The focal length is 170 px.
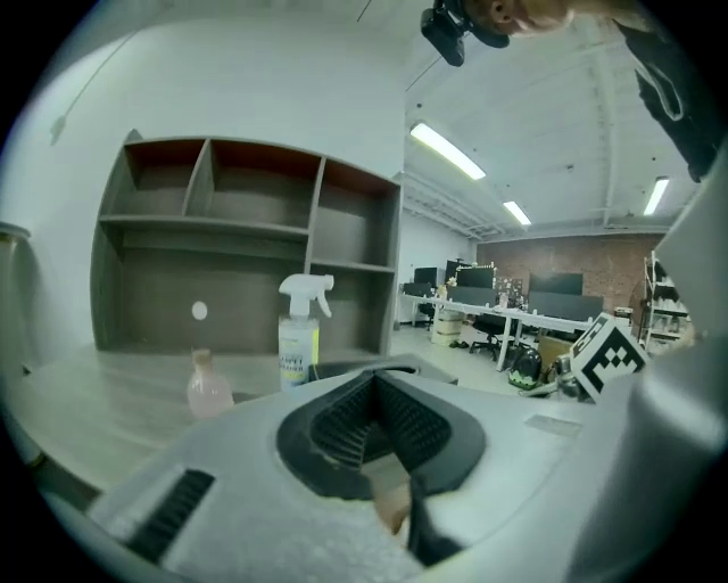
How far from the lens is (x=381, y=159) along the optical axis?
58.4cm

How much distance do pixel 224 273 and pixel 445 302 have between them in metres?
2.632

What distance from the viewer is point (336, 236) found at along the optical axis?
529mm

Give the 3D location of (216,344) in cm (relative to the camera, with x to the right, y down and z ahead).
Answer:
(-43.0, 15.7, 38.8)

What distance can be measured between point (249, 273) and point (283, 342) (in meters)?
0.298

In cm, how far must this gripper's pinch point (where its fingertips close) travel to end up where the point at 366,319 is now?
48.8

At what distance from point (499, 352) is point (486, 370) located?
74.6 cm

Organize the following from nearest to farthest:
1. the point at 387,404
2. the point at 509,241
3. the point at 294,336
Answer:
the point at 387,404
the point at 294,336
the point at 509,241

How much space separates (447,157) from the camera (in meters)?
1.523

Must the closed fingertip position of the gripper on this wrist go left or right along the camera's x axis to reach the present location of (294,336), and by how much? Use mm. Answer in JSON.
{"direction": "left", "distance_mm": 116}

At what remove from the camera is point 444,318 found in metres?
2.602

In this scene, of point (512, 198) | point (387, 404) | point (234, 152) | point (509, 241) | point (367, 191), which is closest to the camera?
point (387, 404)

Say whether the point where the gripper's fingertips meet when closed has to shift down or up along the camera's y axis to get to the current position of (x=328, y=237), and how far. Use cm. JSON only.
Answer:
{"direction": "up", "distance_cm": 21.7}

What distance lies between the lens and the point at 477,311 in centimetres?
201.6

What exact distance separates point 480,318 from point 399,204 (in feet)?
8.153

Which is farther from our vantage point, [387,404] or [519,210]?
[519,210]

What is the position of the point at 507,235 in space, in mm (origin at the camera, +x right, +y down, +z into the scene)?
(3921, -1520, 3870)

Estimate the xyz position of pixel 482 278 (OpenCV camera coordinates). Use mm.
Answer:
(1561, -153, 2054)

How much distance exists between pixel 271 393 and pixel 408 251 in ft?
12.654

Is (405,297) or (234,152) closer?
(234,152)

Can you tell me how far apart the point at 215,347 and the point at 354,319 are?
441 millimetres

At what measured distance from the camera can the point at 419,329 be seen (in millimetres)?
3589

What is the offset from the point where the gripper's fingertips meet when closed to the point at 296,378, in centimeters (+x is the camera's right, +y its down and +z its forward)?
(-11.8, 8.6, 13.1)

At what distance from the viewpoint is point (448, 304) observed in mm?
2447

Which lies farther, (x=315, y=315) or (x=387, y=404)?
(x=315, y=315)

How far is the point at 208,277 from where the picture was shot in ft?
1.222

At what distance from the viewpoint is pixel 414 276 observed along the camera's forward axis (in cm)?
342.7
